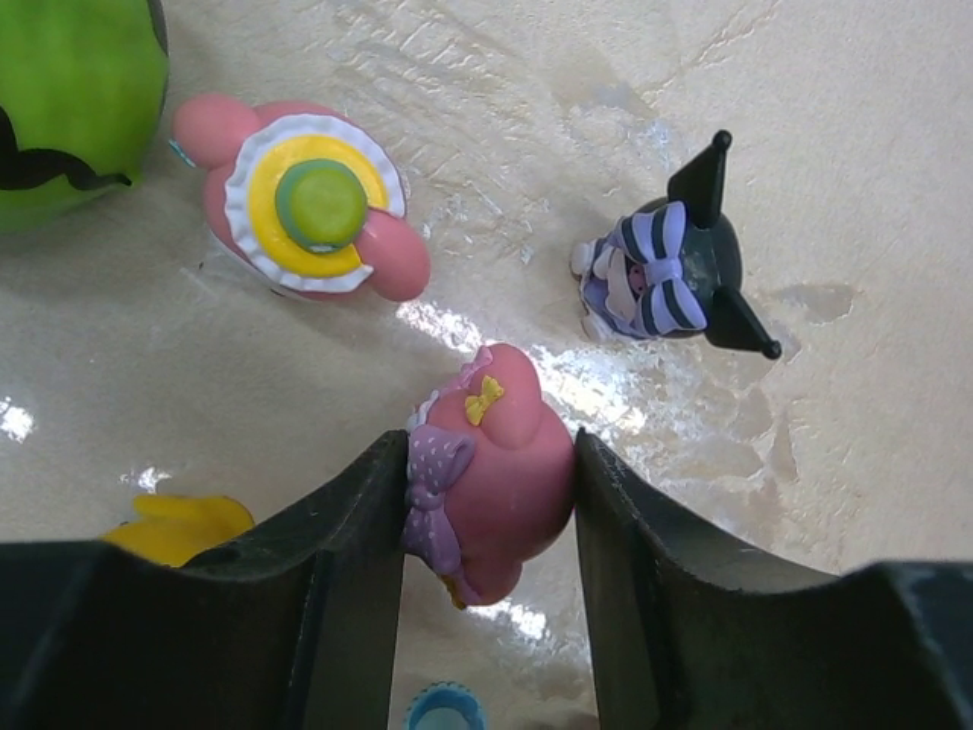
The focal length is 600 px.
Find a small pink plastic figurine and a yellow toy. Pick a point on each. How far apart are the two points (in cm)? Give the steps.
Small pink plastic figurine: pixel (491, 452), depth ≈ 12.7 cm
Yellow toy: pixel (177, 528), depth ≈ 13.1 cm
Gap in the image plane ≈ 7.2 cm
Depth gap = 13.1 - 12.7 = 0.4 cm
Total distance = √(gap in the image plane² + depth gap²) = √(7.2² + 0.4²) = 7.2 cm
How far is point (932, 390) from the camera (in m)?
0.220
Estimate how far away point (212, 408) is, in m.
0.159
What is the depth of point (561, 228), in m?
0.182
